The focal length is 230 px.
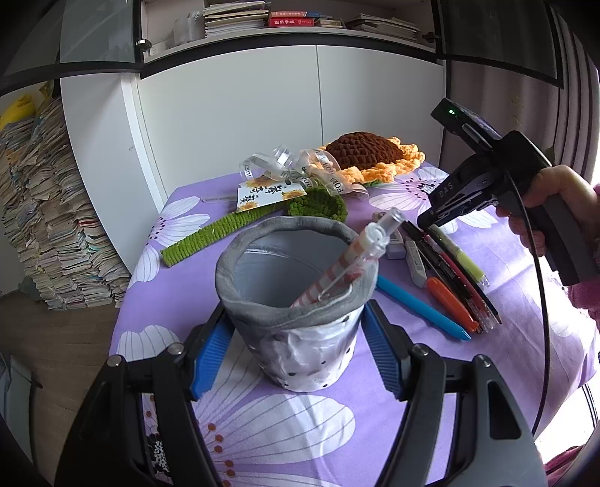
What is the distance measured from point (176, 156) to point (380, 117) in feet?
2.151

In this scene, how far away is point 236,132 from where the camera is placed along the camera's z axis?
22.75 inches

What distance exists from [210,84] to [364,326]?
0.654 meters

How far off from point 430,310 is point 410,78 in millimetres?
796

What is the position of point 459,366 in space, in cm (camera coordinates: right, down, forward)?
(6.2, 4.8, 6.4)

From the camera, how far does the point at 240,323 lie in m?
0.083

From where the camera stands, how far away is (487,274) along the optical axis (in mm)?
195

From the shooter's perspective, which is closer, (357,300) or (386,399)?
(357,300)

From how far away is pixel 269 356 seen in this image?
0.315 feet

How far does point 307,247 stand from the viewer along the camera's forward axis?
4.88 inches

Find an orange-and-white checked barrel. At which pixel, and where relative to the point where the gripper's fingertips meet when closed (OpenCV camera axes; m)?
(349,262), offset (0.018, -0.028, -0.047)

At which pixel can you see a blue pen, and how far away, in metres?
(420,307), 0.172 metres

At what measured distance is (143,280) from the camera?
226 millimetres

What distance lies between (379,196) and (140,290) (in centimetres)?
35.6

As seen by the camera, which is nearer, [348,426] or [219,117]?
[348,426]

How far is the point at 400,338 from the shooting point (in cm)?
8.2

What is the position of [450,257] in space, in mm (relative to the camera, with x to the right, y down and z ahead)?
(165, 15, 216)

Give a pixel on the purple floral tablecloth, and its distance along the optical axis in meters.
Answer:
(285, 423), 0.117 meters

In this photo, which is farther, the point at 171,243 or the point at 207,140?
the point at 207,140

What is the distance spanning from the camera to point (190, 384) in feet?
0.202

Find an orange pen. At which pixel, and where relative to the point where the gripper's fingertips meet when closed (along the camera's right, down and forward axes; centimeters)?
(450,302), offset (13.1, 1.6, 3.6)

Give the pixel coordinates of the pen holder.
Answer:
[296,300]
